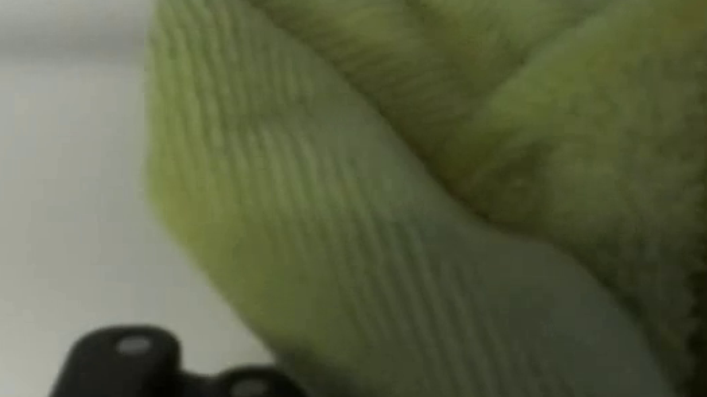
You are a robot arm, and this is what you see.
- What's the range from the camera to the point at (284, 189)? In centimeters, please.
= 11.2
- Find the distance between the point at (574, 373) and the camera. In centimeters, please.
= 9.9
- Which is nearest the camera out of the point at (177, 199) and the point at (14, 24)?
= point at (177, 199)
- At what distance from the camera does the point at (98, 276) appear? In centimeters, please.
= 19.4
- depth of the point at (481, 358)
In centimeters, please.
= 10.0
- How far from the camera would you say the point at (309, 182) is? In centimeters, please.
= 11.2
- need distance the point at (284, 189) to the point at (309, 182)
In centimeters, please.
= 0.3
